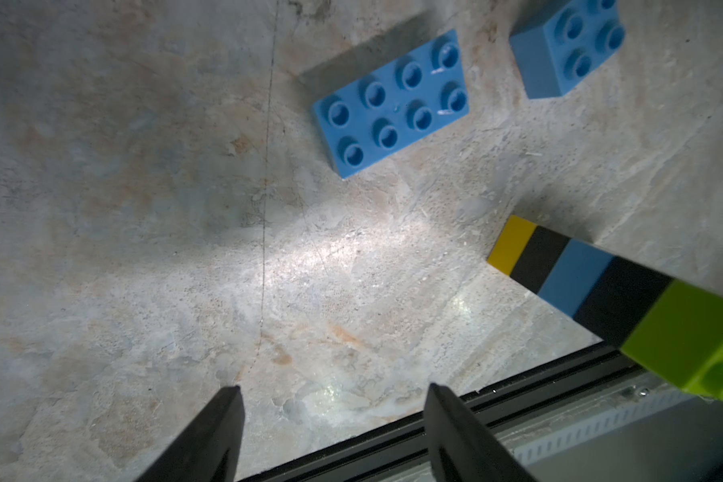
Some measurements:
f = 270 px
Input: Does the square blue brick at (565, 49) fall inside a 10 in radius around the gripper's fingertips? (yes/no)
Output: yes
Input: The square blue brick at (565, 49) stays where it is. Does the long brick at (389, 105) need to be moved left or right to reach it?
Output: right
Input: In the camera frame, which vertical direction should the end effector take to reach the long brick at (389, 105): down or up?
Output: up
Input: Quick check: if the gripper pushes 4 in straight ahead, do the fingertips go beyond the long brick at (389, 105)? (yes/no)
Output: yes
